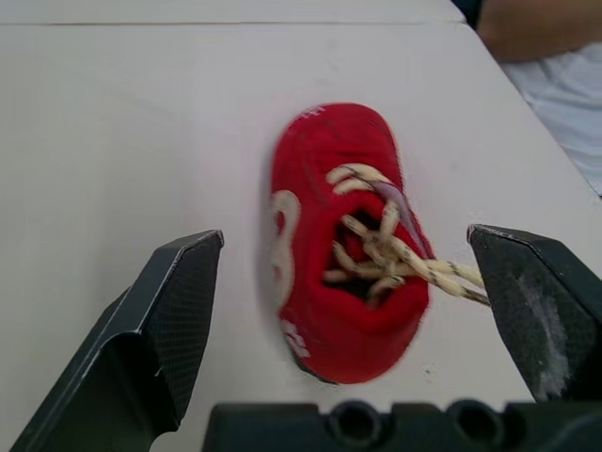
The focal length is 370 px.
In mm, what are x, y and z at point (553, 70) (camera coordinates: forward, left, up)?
(561, -391, 239)

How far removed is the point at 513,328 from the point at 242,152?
18.0cm

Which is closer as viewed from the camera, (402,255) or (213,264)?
(213,264)

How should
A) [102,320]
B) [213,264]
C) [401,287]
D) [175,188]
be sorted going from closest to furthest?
1. [102,320]
2. [213,264]
3. [401,287]
4. [175,188]

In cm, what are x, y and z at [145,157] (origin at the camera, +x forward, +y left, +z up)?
(21.2, 9.1, 3.9)

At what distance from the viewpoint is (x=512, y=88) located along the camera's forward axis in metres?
0.321

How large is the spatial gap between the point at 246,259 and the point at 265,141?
0.270 feet

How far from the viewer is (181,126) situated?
0.227 meters

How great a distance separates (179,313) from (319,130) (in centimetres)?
14.7

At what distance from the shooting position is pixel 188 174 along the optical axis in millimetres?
211

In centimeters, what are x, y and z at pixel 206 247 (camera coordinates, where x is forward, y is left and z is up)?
(9.1, 2.4, -0.6)

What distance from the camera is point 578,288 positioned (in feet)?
0.208

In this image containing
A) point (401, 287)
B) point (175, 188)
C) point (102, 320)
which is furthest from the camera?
point (175, 188)

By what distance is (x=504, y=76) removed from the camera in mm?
329

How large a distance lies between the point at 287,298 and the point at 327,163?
70mm

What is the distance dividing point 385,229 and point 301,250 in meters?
0.035

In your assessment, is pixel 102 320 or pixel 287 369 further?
pixel 287 369

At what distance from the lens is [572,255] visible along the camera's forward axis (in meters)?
0.071

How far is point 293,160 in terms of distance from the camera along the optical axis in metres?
0.185

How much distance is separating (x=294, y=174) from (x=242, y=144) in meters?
0.064

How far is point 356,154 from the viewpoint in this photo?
0.624 feet

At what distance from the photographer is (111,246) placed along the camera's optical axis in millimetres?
183
